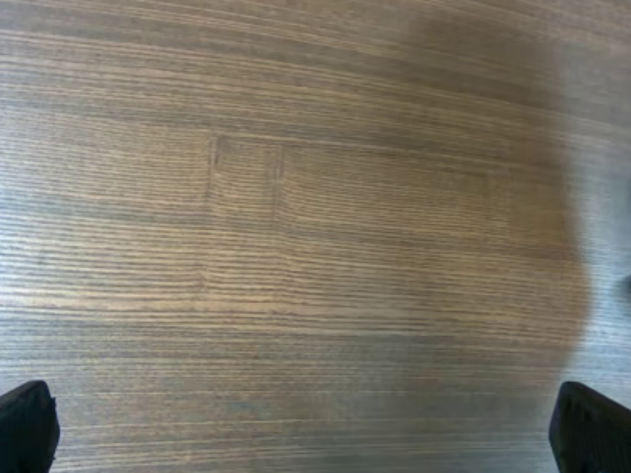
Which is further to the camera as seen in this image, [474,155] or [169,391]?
[474,155]

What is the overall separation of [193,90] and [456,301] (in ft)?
0.633

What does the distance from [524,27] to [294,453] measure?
12.04 inches

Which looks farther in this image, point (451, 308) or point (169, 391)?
point (451, 308)

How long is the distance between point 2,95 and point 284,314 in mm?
177

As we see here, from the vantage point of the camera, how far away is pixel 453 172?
1.034 ft

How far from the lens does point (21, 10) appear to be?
0.249 meters

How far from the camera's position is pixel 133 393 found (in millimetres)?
248

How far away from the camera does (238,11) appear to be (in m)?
0.283

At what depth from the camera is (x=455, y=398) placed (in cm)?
30.0

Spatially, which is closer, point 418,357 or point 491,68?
point 418,357

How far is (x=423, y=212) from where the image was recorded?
12.04 inches

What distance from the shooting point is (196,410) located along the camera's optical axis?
0.256 m

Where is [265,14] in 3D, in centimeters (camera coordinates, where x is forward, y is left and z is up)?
(28.8, 2.8, 12.6)

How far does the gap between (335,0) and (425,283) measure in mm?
176

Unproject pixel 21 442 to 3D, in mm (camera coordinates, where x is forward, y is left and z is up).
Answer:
(84, 49, -34)

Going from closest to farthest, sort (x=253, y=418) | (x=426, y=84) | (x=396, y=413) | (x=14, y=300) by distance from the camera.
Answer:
(x=14, y=300)
(x=253, y=418)
(x=396, y=413)
(x=426, y=84)

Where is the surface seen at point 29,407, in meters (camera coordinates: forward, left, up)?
(0.086, 0.048, -0.029)

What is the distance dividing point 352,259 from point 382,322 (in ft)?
0.130

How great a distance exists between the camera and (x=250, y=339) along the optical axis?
0.877 ft

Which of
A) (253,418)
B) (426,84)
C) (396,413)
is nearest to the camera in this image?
(253,418)

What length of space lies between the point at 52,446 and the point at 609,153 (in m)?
0.376

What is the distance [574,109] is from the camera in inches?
13.76
